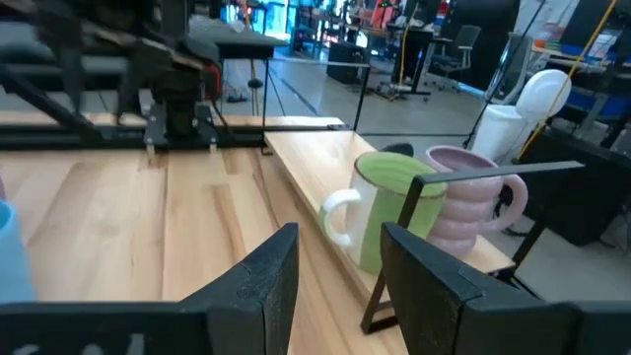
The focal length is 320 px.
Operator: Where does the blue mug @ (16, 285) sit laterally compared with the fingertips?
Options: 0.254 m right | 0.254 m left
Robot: 0.254 m left
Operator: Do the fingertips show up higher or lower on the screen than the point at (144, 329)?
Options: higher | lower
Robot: higher
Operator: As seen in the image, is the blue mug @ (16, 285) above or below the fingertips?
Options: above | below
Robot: below
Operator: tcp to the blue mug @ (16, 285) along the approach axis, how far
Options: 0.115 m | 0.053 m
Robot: 0.115 m
